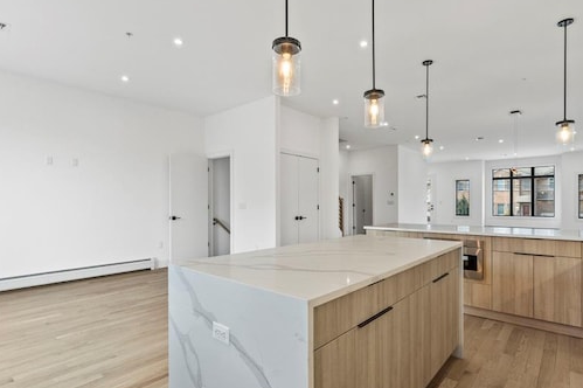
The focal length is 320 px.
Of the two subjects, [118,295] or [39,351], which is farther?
[118,295]

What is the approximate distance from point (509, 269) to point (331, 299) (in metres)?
2.69

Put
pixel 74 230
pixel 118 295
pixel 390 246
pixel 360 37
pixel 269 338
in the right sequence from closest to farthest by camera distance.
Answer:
pixel 269 338, pixel 390 246, pixel 360 37, pixel 118 295, pixel 74 230

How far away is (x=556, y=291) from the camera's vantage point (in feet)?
8.73

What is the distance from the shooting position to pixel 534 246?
9.15 feet

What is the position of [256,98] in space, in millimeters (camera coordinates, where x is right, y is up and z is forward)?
(-554, 1539, 5470)

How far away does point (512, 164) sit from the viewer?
11242 mm

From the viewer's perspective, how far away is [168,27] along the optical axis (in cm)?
339

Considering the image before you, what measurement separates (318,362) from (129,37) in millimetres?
3825

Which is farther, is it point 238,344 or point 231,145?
point 231,145

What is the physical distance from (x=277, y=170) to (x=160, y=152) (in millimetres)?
2329

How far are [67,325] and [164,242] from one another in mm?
2843

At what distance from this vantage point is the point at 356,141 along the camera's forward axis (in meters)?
8.71

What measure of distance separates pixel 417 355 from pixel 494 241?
1.91m

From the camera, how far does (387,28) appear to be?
319 cm

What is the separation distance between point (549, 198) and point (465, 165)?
9.48 feet

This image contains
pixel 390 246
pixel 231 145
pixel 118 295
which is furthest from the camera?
pixel 231 145

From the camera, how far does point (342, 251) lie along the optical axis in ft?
6.59

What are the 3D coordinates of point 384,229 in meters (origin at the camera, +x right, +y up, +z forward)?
(1.14, -0.44, 3.82)

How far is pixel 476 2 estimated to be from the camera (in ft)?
9.01

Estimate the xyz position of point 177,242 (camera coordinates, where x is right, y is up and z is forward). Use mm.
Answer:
(-2063, -902, 5987)

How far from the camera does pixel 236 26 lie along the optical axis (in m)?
3.30

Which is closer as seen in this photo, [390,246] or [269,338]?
[269,338]
